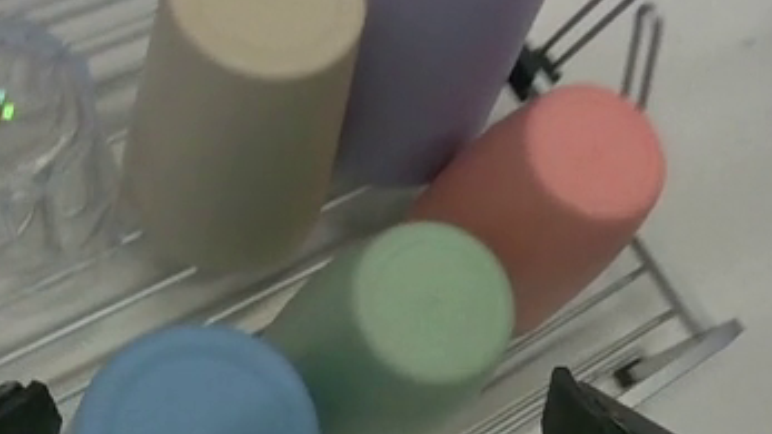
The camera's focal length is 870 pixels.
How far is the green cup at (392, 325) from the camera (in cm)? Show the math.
Real size ≈ 6.2 cm
Endpoints: (354, 248), (442, 423)
Apparent size = sqrt((442 - 354)^2 + (423 - 248)^2) = 196 px
Depth = focal length * real size / apparent size = 870 * 6.2 / 196 = 27.5 cm
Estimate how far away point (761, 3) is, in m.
0.54
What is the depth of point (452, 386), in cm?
25.9
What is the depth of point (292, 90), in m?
0.26
